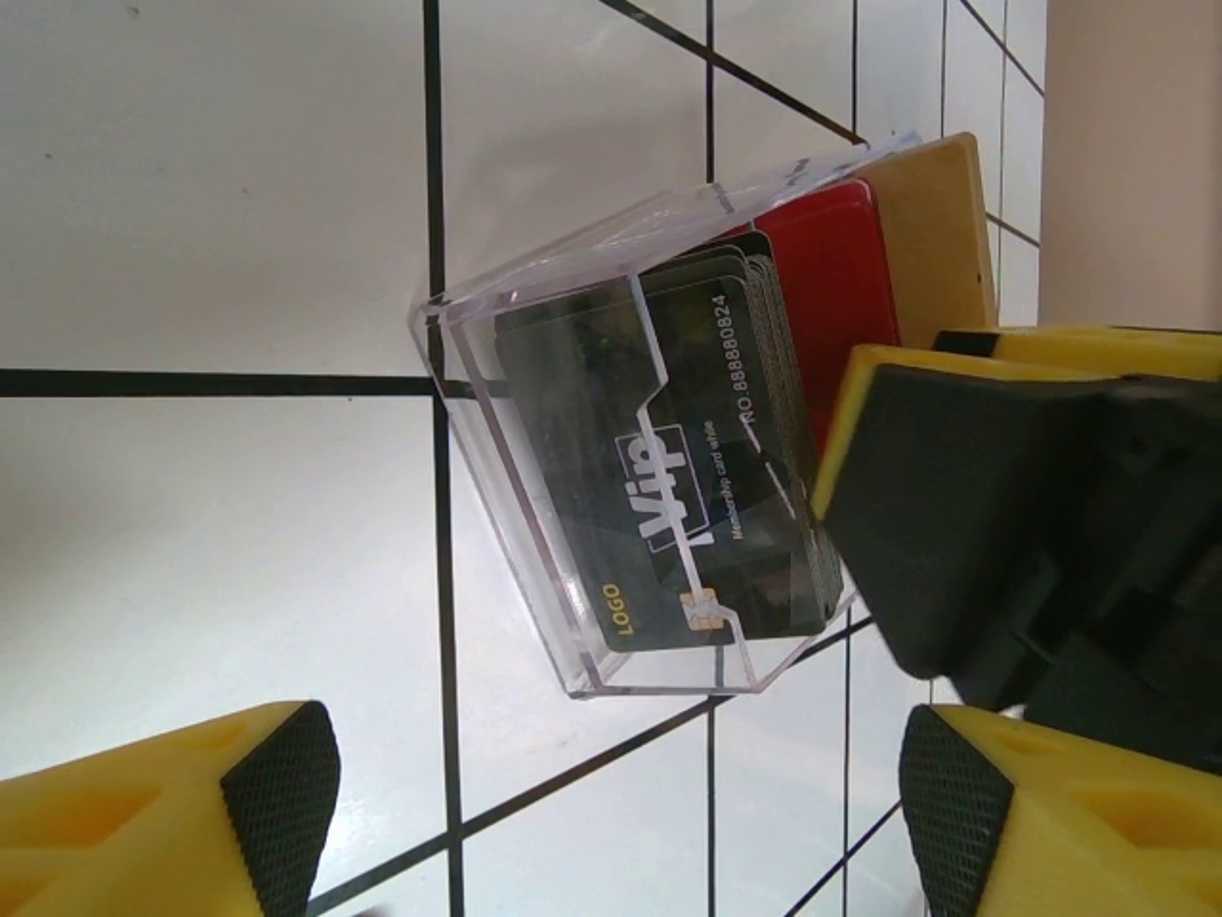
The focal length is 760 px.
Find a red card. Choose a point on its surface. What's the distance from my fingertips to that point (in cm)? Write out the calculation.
Where the fingertips would meet: at (618, 738), depth ≈ 9.4 cm
Red card: at (829, 253), depth ≈ 15.7 cm
Ahead = object depth − fingertip depth = 15.7 − 9.4 = 6.3 cm
Right of the fingertips ≈ 4.5 cm
Down from the fingertips ≈ -7.8 cm
Distance = √(ahead² + right² + down²) = √(6.3² + 4.5² + (-7.8)²) = 11.0 cm
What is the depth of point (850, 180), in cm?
16.0
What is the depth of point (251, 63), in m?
0.129
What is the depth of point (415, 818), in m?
0.161
